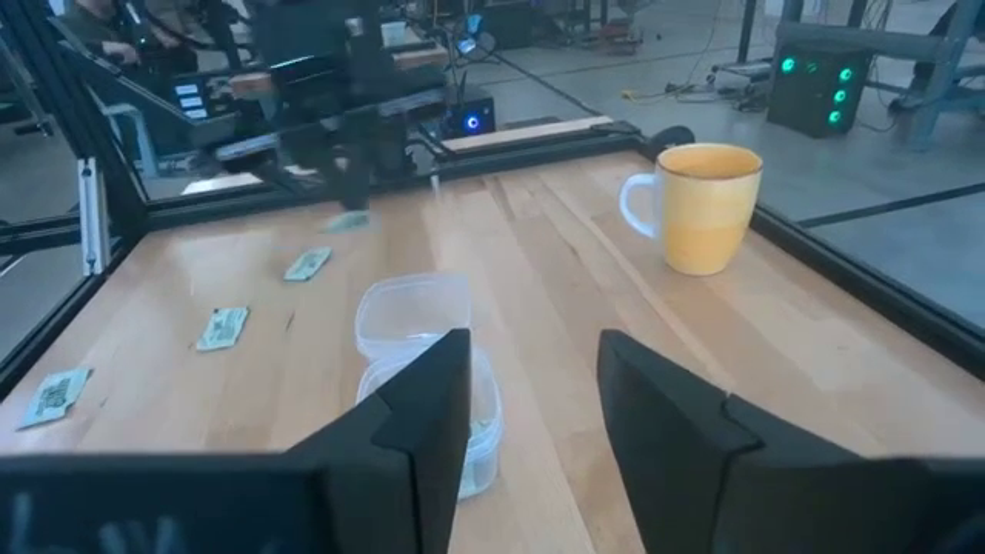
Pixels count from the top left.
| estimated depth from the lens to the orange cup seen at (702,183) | 0.42 metres |
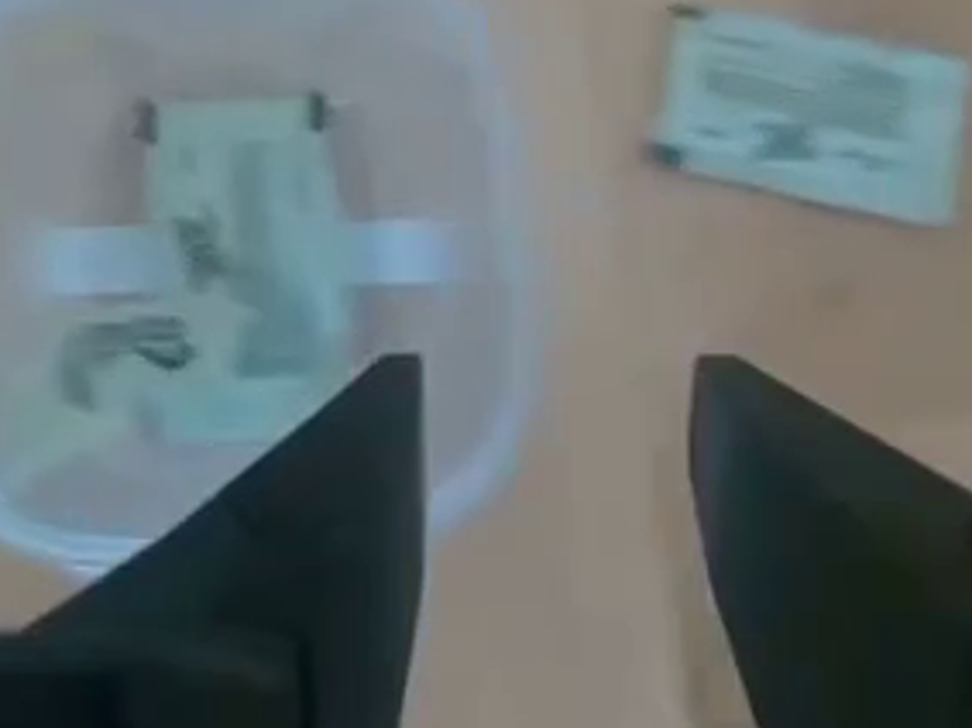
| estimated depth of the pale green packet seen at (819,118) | 0.23 metres |
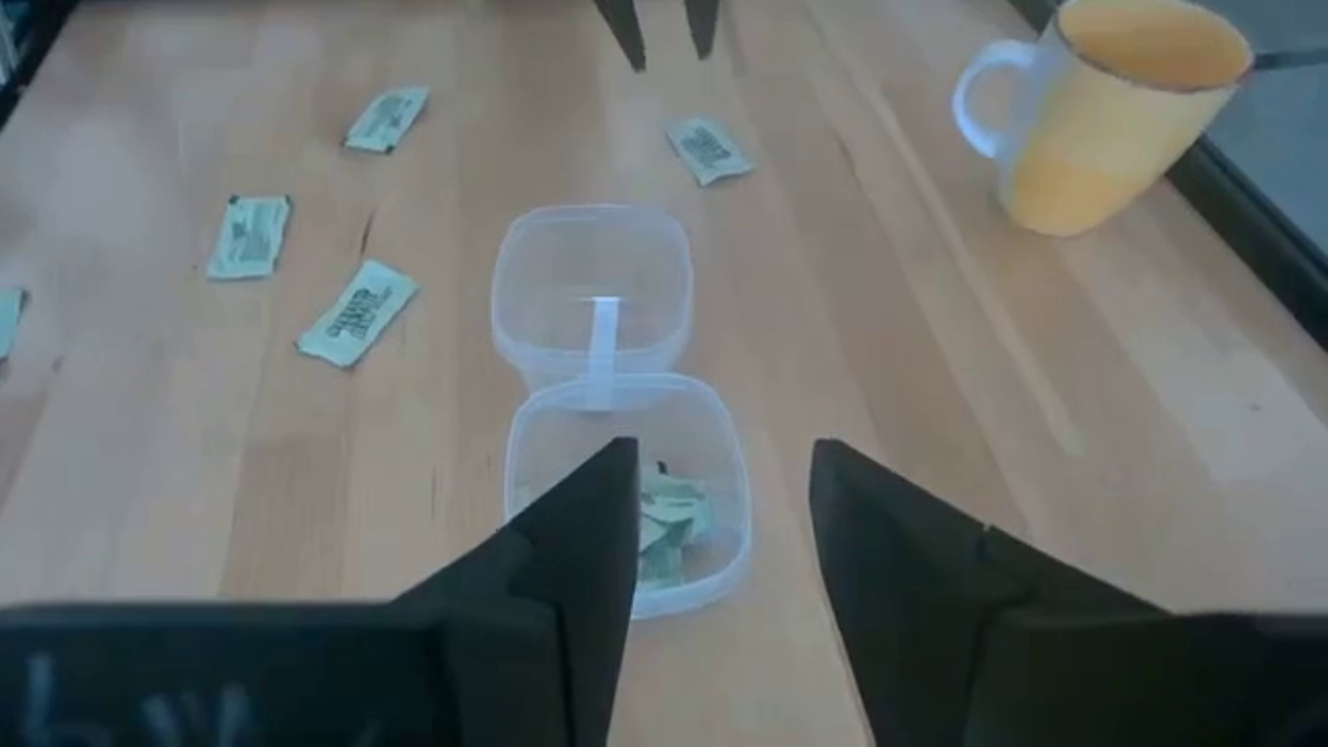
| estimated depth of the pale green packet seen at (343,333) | 0.34 metres |
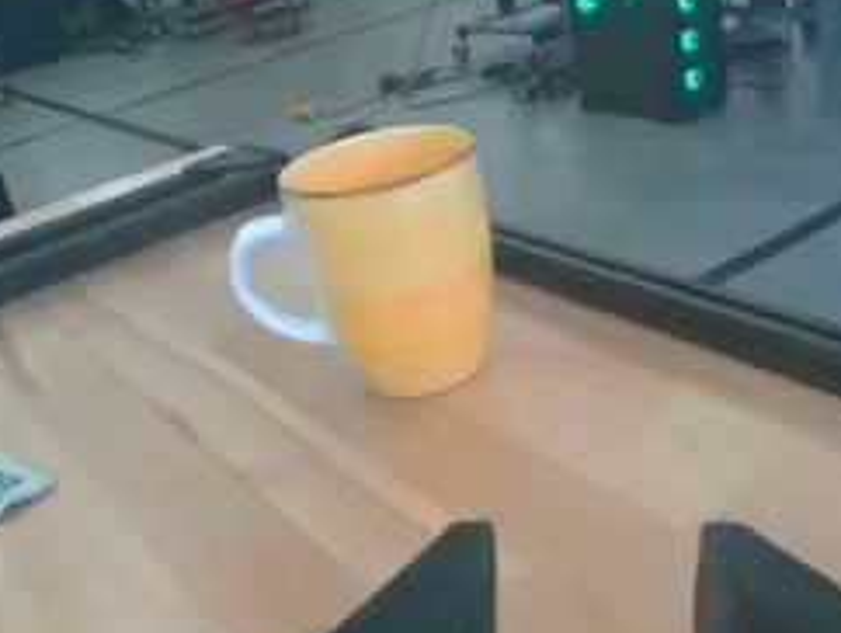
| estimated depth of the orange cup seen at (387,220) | 0.47 metres |
